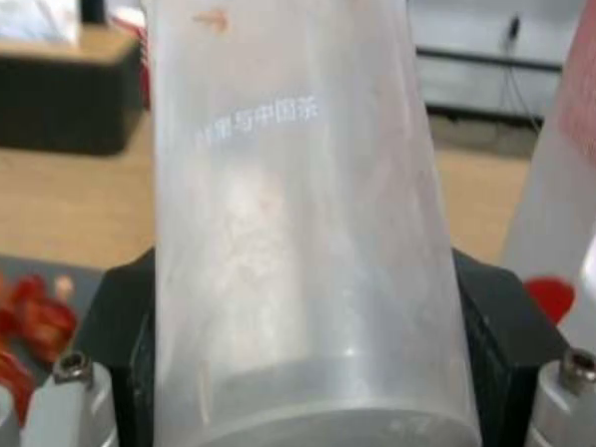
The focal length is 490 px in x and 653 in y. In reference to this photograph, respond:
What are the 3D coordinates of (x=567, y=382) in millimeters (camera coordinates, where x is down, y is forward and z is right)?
(20, 85, 45)

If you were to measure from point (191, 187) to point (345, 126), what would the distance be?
0.101 ft

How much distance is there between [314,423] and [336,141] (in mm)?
38

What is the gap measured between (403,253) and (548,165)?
140mm

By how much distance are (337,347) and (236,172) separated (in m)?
0.031

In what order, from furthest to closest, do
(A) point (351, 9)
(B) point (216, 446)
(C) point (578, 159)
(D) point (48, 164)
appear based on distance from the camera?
(D) point (48, 164) > (C) point (578, 159) > (A) point (351, 9) > (B) point (216, 446)

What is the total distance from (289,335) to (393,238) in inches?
0.94

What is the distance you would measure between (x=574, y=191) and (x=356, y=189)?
0.132 m

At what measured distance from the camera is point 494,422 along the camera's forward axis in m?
0.095

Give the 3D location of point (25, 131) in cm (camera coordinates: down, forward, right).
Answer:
(-6.8, 45.1, -26.5)

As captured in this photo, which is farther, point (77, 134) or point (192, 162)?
point (77, 134)

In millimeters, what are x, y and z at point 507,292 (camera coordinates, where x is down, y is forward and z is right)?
(11, 106, 44)

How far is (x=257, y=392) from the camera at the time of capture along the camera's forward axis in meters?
0.077

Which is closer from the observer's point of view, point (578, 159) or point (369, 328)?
point (369, 328)

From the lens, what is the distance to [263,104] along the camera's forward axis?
9.2 cm

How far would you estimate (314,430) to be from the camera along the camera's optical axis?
77 mm

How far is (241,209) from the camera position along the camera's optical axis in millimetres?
87

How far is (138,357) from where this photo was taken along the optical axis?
3.54 inches

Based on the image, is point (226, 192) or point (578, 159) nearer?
point (226, 192)

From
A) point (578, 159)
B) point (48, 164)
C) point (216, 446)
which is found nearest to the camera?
point (216, 446)

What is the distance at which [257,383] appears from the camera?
0.255 ft

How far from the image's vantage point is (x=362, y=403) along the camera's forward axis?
7.6cm

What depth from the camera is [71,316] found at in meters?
0.278
